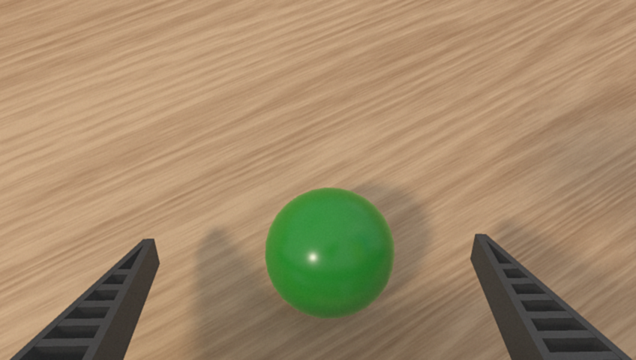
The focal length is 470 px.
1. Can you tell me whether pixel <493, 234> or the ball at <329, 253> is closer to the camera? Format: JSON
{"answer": "ball at <329, 253>"}
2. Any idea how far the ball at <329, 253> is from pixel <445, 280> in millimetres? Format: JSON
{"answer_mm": 66}
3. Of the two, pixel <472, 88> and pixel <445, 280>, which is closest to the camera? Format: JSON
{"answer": "pixel <445, 280>"}
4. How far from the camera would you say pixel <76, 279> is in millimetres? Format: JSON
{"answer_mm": 165}
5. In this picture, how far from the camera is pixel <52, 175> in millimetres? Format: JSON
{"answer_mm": 176}
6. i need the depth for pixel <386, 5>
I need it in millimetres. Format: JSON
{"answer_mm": 219}
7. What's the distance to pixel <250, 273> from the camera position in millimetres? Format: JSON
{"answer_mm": 172}
